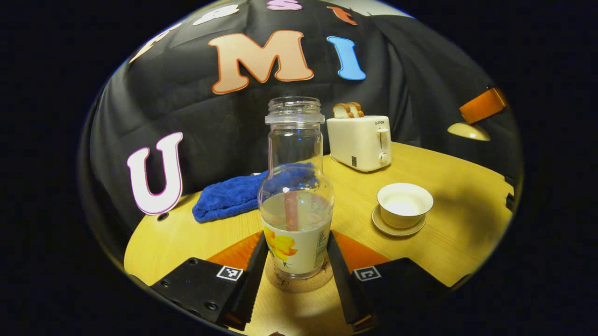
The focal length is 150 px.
Question: From the open white teacup at [405, 204], how far is point [309, 228]?
Answer: About 20 cm.

Question: Is distance camera to point [378, 177] smaller than 80 cm? Write 1 for yes and 0 for no.
Answer: 1

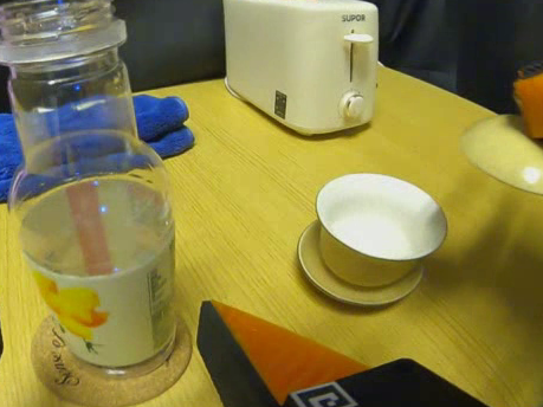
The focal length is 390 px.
Question: From point [196, 136], how far is the open teacup at [380, 226]?
Answer: About 23 cm.

Question: Is distance camera to the open teacup at [380, 226] smaller than 13 cm? Write 1 for yes and 0 for no.
Answer: 0

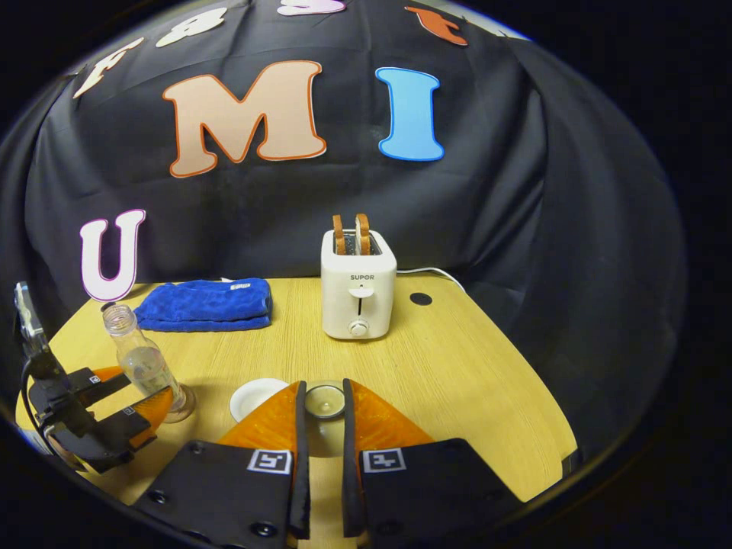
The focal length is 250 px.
Question: From the white toaster at [358, 293], how far is the teacup lid at [324, 402]?
Answer: About 25 cm.

Question: Is distance camera to the wooden table at [470, 382] smaller than 70 cm? Write 1 for yes and 0 for no.
Answer: 1

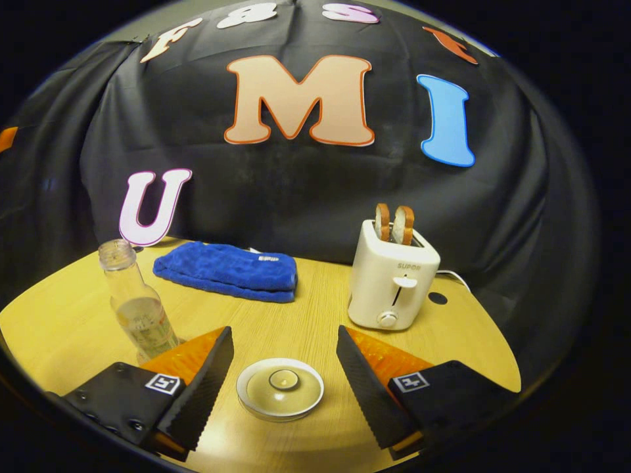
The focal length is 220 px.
Question: From the toaster at [392, 282], how far is the teacup at [280, 389]?
Answer: About 22 cm.

Question: Is distance camera to the folded blue towel at [228, 270] smaller than 60 cm? Write 1 for yes and 0 for no.
Answer: 1

